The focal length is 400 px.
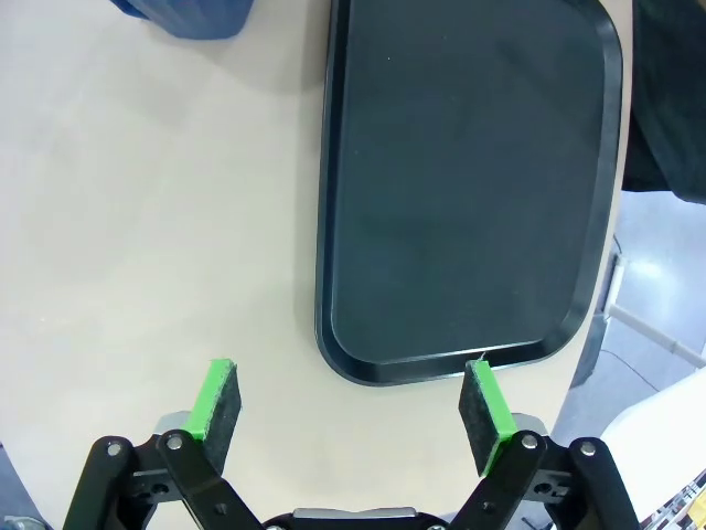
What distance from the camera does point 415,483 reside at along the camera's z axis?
387mm

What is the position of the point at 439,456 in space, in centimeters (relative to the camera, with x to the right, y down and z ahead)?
(8.9, 19.1, 38.0)

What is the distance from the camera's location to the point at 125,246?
0.232 m

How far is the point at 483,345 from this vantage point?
33.6 cm

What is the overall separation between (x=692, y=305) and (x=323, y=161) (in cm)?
280.4

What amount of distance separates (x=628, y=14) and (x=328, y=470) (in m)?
0.543

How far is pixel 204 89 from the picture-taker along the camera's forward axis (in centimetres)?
21.4

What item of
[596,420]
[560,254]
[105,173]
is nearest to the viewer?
[105,173]

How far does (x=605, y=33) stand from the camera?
26.1cm

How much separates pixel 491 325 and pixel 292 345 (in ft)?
0.555

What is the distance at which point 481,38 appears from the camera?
0.243m

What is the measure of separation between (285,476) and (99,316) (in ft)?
0.711

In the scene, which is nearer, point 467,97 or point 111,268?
point 111,268

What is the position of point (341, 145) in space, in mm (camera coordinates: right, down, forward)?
(-8, -82, 246)

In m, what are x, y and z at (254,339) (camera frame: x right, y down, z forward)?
(-0.072, 0.048, 0.280)

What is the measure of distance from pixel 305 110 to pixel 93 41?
151 mm

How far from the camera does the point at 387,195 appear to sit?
0.872ft

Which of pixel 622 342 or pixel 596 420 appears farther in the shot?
pixel 596 420

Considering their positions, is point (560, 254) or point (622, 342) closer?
point (560, 254)

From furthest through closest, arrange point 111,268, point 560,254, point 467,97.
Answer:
point 560,254, point 467,97, point 111,268

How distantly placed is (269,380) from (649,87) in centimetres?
49.2

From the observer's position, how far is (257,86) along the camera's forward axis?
0.731ft

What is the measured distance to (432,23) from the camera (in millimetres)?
231
